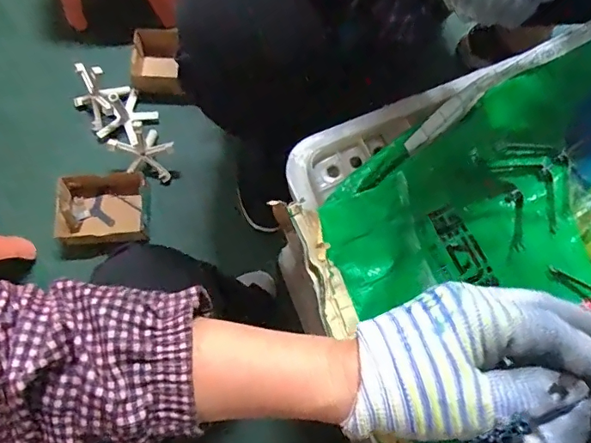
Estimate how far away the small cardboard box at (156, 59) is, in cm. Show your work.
Endpoints: (156, 29), (156, 96)
Actual span ≈ 11.9 cm
Span in pixels = 96 - 29 = 67 px
Focal length ≈ 490 px
Depth = focal length * actual span / span in pixels = 490 * 11.9 / 67 = 87.0 cm
